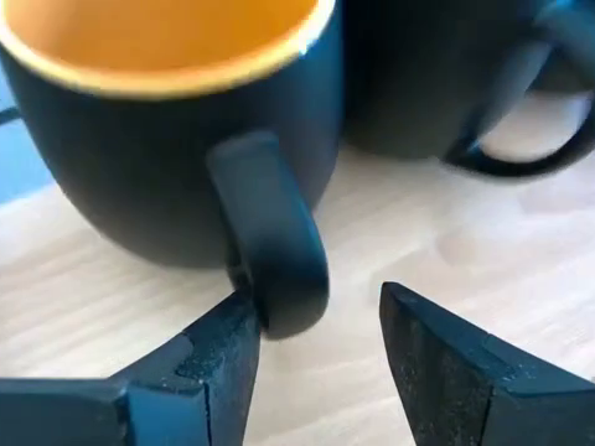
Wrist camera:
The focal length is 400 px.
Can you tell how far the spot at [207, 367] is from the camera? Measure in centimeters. Maybe 6.1 centimeters.
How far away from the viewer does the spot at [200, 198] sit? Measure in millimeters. 108 millimeters.
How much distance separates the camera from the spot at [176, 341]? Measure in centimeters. The spot at [176, 341] sits about 7.0 centimeters away.
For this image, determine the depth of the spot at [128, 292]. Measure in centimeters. It's about 16.8 centimeters away.
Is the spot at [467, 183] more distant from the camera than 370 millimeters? no
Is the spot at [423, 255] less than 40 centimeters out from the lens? yes
